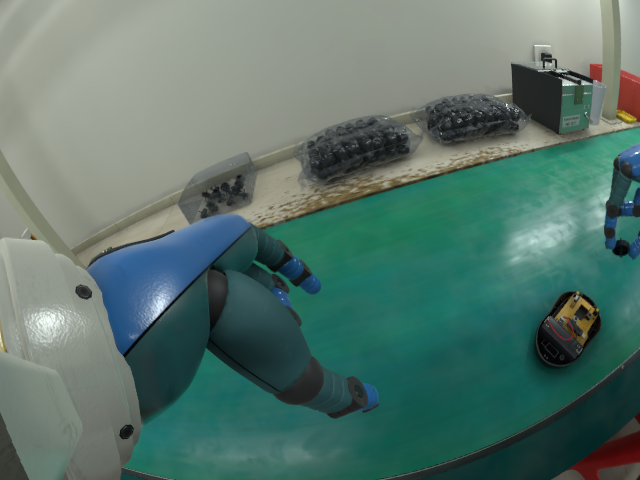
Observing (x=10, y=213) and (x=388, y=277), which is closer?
(x=388, y=277)

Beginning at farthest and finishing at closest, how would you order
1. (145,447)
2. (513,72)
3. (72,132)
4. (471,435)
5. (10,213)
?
(10,213), (72,132), (513,72), (145,447), (471,435)

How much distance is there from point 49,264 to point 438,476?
272 millimetres

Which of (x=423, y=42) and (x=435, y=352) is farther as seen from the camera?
(x=423, y=42)

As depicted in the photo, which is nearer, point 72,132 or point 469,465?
point 469,465

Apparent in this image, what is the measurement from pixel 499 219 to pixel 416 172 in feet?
0.592

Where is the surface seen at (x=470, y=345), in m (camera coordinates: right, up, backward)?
(0.151, -0.106, -0.236)

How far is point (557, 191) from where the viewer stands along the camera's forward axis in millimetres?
334

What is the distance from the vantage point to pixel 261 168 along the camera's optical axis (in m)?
0.684

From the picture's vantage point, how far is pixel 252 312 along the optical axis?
81mm

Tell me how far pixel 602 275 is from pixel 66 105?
1.196 m

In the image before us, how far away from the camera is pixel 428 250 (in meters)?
0.343

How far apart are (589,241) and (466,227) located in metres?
0.192

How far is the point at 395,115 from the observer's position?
0.628 m

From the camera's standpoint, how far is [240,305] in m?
0.080

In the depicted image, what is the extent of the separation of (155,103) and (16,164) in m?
0.684

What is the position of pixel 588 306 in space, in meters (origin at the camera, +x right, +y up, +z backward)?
(0.294, -0.073, -0.196)

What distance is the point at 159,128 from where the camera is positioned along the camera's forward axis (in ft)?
1.997

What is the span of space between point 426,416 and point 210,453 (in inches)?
8.88

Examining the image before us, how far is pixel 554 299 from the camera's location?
22.8 cm

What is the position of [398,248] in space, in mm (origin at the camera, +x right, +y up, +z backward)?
(105, -11, -362)

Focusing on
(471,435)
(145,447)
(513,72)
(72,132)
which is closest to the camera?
(471,435)

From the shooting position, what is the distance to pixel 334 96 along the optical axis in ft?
2.034
